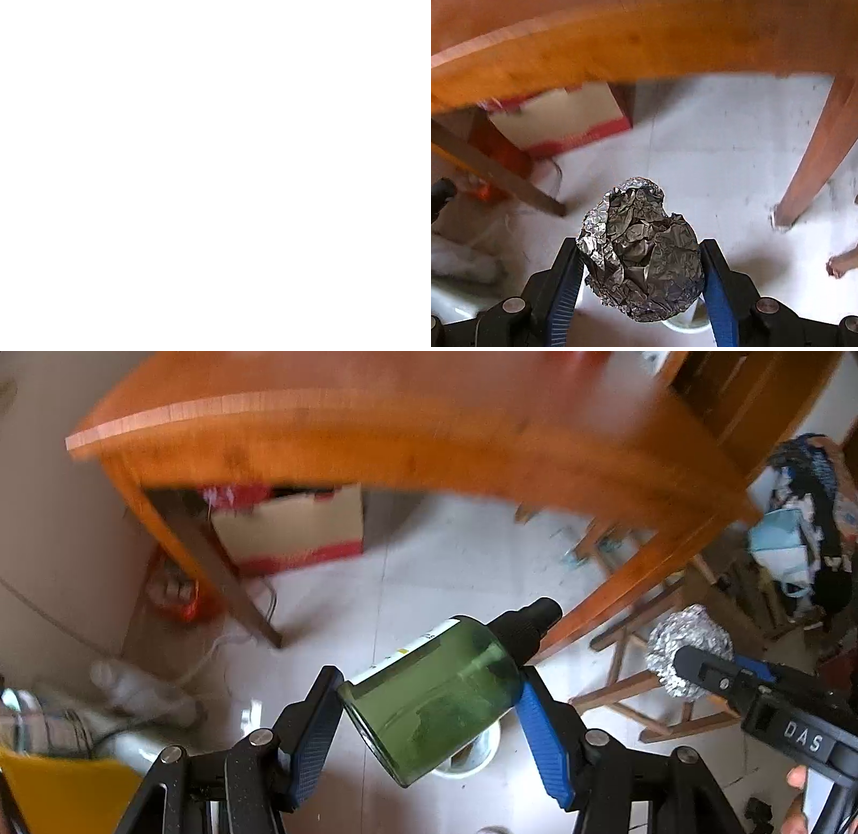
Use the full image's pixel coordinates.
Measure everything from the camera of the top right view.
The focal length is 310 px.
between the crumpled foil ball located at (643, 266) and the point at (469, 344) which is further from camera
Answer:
crumpled foil ball located at (643, 266)
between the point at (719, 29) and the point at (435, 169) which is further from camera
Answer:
point at (435, 169)
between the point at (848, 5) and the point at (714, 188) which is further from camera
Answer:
point at (714, 188)
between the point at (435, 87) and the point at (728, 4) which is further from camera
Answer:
point at (435, 87)
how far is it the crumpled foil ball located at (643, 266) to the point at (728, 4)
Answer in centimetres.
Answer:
15.2
